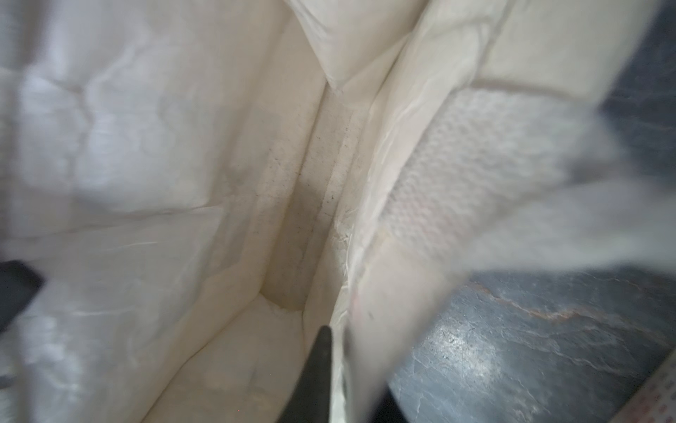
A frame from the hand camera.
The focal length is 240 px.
**How far into the scene is point (581, 392), counting from the camera? No need to be exact.**
198 mm

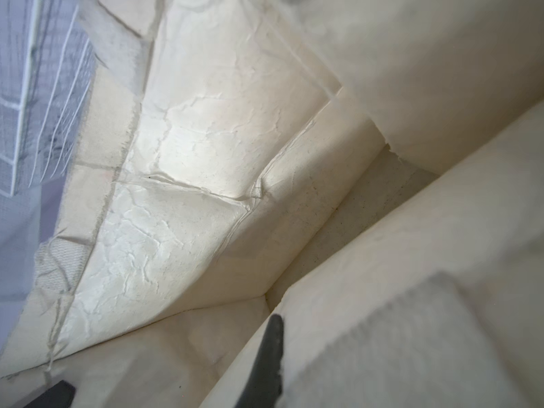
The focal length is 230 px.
**How far into the scene is point (313, 378), counting from the camera? No need to be exact.**
74 mm

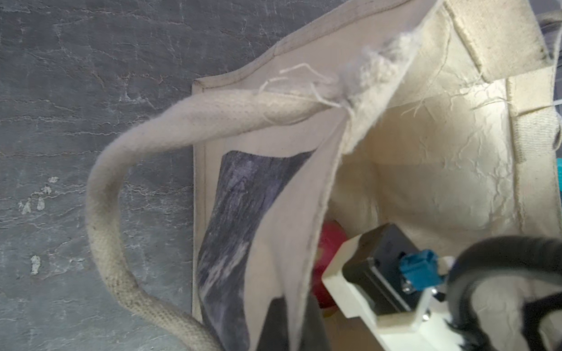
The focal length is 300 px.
**How far into the scene is point (125, 34), counting from the camera? No need to be exact.**
319 mm

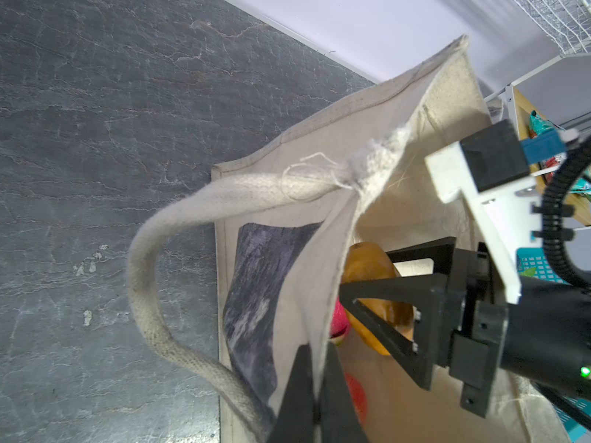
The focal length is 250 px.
**How far into the scene is point (75, 257), counting from the camera? No need to be exact.**
277 mm

